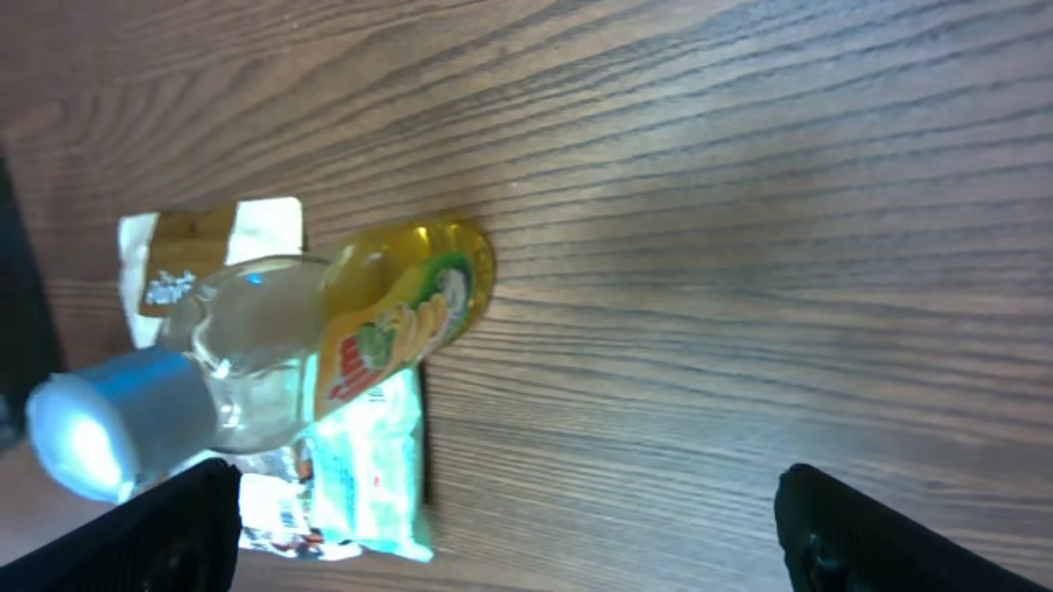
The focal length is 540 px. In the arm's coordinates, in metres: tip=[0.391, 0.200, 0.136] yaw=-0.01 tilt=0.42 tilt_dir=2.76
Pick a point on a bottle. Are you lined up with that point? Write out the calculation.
Bottle: at (298, 328)
Where the gripper would land: (654, 290)
Gap right in the picture ≈ -0.083 m
Gap up in the picture ≈ 0.008 m, ignoring height (the point only appears below the landing spot because of the viewpoint)
Picture right, in the arm's axes = (cos(yaw), sin(yaw)) = (cos(-0.01), sin(-0.01)) = (1.000, -0.010)
Picture up, in the arm's axes = (-sin(yaw), cos(yaw)) = (0.010, 1.000)
Move = gap right × picture right + gap up × picture up = -0.083 × (1.000, -0.010) + 0.008 × (0.010, 1.000) = (-0.083, 0.009) m
Target = tip + move = (0.391, 0.200) + (-0.083, 0.009) = (0.308, 0.209) m
Distance to move = √((-0.083)² + 0.009²) = 0.083 m
Lined up (within 0.02 m)? 0.083 ≥ 0.02, so no
